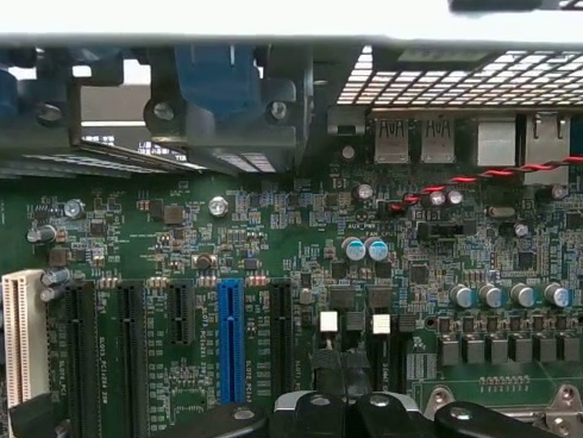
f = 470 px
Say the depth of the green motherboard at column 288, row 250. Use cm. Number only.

19.7

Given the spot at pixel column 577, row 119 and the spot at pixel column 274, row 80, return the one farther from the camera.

spot at pixel column 577, row 119

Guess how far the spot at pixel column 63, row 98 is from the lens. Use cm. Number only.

8.5

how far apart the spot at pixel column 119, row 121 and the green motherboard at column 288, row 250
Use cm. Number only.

8.5

